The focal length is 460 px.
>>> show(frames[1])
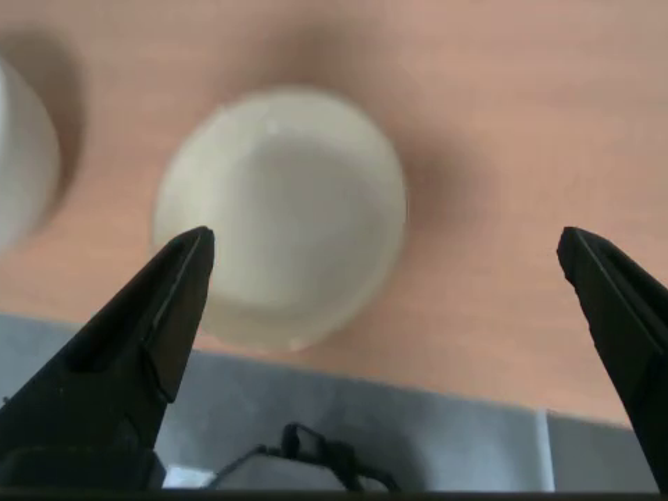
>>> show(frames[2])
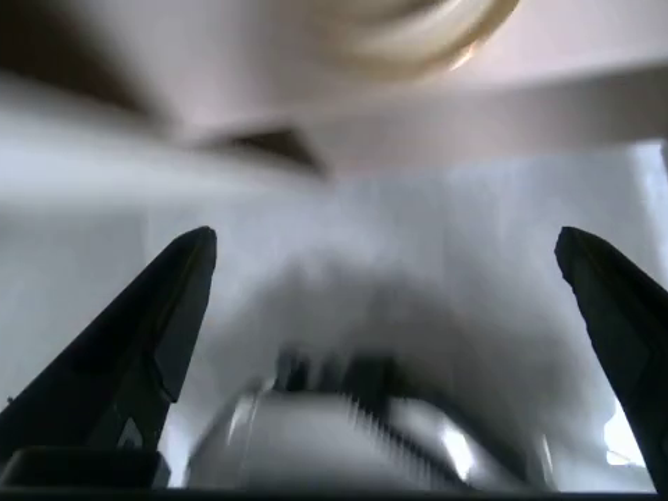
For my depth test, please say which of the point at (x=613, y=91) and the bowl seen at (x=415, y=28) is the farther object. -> The point at (x=613, y=91)
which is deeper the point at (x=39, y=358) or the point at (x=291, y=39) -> The point at (x=39, y=358)
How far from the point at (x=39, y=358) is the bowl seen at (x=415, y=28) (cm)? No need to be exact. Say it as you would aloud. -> Sixty-nine centimetres
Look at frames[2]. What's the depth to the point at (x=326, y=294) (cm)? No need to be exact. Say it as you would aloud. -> Seventy-one centimetres
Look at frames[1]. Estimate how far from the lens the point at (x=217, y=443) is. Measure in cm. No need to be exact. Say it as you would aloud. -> Ninety-seven centimetres
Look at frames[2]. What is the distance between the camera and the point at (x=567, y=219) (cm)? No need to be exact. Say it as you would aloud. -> Fifty-six centimetres
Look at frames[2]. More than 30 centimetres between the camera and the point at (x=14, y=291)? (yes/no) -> Yes
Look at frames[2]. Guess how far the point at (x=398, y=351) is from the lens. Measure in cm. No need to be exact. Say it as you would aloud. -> Sixty-nine centimetres
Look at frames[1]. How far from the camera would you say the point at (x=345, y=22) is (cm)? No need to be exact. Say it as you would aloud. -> Twenty-six centimetres
